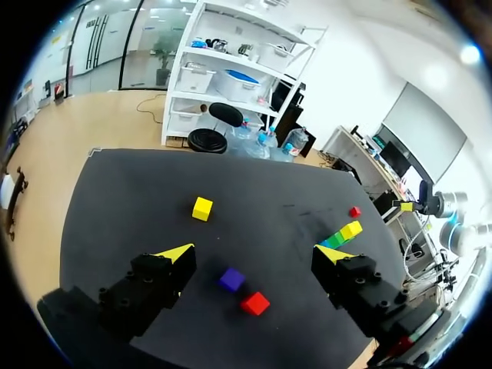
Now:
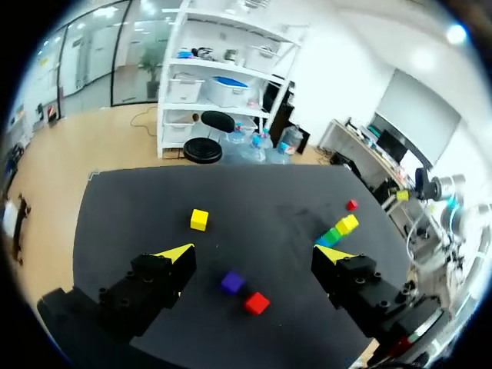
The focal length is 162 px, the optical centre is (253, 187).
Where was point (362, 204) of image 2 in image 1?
[364, 211]
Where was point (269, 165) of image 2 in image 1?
[274, 162]
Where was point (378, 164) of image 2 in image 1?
[380, 175]
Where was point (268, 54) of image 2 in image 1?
[283, 53]
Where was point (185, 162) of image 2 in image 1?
[189, 151]
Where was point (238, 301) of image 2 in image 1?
[238, 300]
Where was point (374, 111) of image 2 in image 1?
[381, 123]
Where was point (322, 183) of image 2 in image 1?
[327, 186]
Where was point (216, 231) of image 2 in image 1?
[218, 223]
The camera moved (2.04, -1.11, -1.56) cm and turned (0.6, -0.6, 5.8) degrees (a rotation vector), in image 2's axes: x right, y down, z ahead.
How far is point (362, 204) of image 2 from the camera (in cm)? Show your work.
Match in image 1: (364, 211)
Lens distortion: too large to triangulate
Depth by eye ≈ 61.5 cm
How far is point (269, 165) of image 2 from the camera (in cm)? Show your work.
Match in image 1: (274, 162)
Lens distortion: small
With the camera's turn undone = (274, 162) rotated by (-0.6, 0.6, -5.8) degrees = (273, 162)
Disparity in x = 273 - 269 = 4 px, too small to triangulate
Depth by eye ≈ 56.4 cm
